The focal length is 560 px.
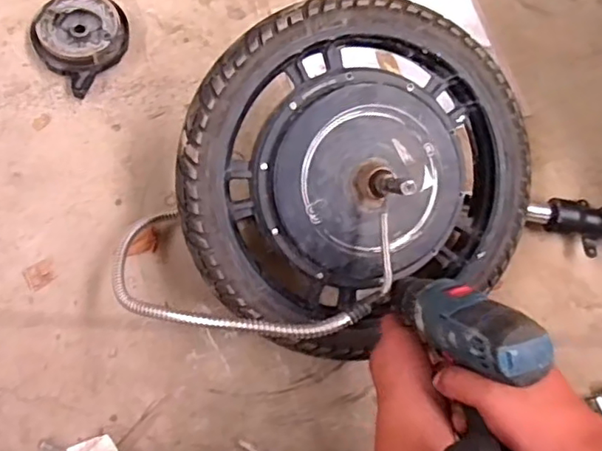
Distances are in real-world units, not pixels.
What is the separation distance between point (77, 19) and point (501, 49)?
2.073ft

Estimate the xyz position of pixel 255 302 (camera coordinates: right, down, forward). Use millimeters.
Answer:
(-50, 78, 583)

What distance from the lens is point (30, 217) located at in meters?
0.65

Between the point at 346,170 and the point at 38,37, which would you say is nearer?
the point at 346,170

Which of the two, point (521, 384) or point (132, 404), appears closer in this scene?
point (521, 384)

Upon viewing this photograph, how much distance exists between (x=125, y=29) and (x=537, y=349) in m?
0.63

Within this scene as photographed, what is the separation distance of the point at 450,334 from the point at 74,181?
47.9 centimetres

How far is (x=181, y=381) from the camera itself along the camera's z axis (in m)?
0.63

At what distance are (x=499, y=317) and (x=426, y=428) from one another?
0.316ft

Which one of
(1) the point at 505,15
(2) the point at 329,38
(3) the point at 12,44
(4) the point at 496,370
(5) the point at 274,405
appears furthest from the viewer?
(1) the point at 505,15

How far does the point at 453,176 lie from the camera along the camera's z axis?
62.1cm

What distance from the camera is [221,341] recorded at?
0.65 m

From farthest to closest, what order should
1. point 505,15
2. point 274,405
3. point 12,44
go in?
1. point 505,15
2. point 12,44
3. point 274,405

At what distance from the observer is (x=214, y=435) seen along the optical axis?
61.7cm

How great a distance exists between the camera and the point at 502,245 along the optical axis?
652 millimetres

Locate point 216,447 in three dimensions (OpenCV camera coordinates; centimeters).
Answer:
(-9.4, 23.6, 61.3)

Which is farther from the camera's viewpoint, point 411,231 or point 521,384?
point 411,231

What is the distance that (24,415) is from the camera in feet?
1.94

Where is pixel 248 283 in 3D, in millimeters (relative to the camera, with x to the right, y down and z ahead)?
(-56, 59, 582)

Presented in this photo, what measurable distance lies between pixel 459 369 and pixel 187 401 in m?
0.31

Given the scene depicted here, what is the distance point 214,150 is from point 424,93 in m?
0.23

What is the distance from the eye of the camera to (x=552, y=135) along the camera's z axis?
81.9 cm

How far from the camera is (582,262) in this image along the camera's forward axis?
77.0 centimetres
